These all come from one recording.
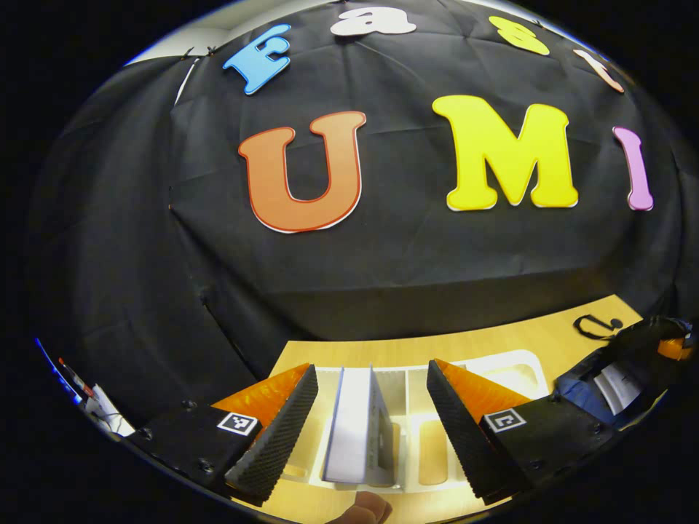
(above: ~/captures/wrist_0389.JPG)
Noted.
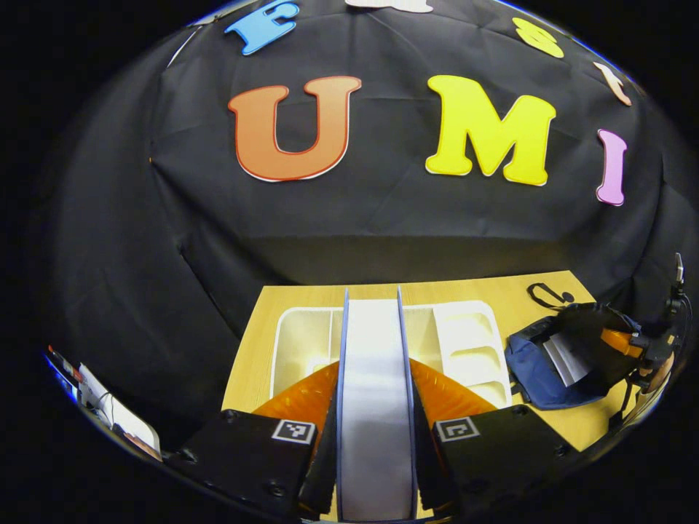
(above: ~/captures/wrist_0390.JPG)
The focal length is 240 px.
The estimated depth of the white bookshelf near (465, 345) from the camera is 31.2 cm.
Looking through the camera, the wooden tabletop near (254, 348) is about 51.7 cm away.
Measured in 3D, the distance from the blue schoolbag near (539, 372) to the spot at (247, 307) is 88.4 cm.
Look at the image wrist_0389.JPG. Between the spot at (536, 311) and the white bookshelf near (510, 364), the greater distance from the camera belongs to the spot at (536, 311).
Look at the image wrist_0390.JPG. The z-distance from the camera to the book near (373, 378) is 11.0 cm.
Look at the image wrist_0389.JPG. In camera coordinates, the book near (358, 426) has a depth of 15.7 cm.
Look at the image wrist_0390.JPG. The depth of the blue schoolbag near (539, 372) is 32.6 cm.
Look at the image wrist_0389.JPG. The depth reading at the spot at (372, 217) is 47.1 cm.
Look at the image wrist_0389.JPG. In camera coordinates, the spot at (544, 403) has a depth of 5.2 cm.
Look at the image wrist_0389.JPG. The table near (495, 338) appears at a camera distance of 47.4 cm.
